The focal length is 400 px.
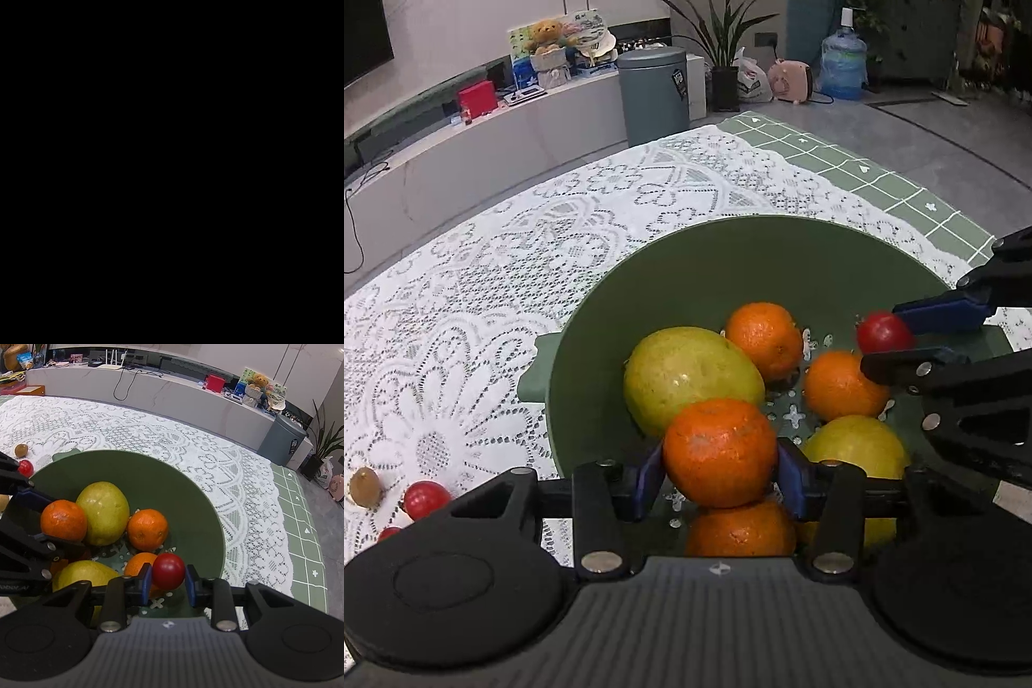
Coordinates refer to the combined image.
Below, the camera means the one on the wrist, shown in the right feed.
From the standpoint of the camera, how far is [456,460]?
22.0 centimetres

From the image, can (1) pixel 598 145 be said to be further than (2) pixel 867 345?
Yes

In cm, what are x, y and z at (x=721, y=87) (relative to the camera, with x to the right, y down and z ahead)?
(13.3, -120.1, 156.0)

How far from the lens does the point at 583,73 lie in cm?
129.2

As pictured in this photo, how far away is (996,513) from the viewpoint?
0.058m

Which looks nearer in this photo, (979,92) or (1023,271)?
(1023,271)

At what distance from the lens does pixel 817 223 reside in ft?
0.677

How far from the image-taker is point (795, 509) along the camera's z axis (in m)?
0.102

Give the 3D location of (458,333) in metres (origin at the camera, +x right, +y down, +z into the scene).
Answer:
(-0.192, -0.009, 0.291)

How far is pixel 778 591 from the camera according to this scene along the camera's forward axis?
52 millimetres

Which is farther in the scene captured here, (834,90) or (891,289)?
(834,90)

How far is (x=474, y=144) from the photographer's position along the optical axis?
1.126 metres

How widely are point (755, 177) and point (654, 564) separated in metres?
0.414

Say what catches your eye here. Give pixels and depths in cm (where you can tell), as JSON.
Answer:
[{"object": "large yellow-green mango-like fruit", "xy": [691, 378], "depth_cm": 17.4}, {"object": "green bowl", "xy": [591, 337], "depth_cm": 18.0}, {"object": "mandarin", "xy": [720, 458], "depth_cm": 12.8}, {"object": "white lace cloth", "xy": [506, 275]}, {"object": "yellow-green citrus", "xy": [857, 451], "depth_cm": 14.3}, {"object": "small red tomato", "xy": [881, 330], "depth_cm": 17.4}]

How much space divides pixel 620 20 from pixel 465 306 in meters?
1.697

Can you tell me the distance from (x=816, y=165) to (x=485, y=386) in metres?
0.415

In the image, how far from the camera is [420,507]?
175 mm

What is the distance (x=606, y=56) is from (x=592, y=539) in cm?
175.7
